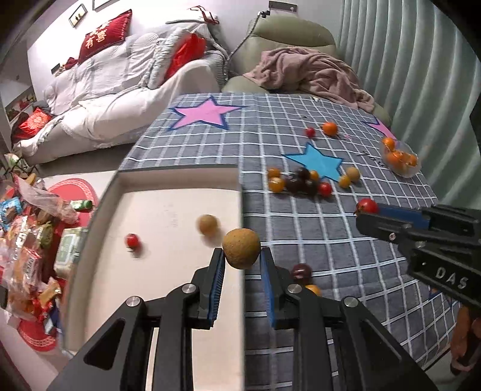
Query: How far apart, point to point, are the small tomato at <132, 241> and the blue star at <316, 159>?
Result: approx. 33.0 centimetres
Query: Confirm or deny: the tan round fruit at <241, 248> is wider than 6 centimetres. Reply YES or NO.
Result: NO
Query: Determine the distance from the dark fruit at <301, 271> to the white tray at <177, 177>.
Result: approx. 21.4 centimetres
Query: Camera distance of the dark fruit at <301, 271>?
Result: approx. 18.0 centimetres
